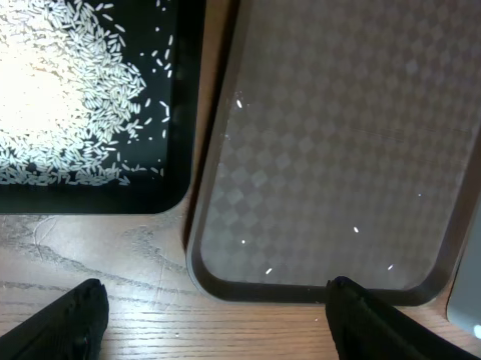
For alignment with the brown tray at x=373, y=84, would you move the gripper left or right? Right
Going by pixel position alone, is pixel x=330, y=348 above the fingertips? No
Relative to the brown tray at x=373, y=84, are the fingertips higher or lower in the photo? Lower
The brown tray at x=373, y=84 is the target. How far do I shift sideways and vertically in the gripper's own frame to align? Right: 13.7 cm, up: 2.4 cm
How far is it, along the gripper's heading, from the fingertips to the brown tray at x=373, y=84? 21.6 cm
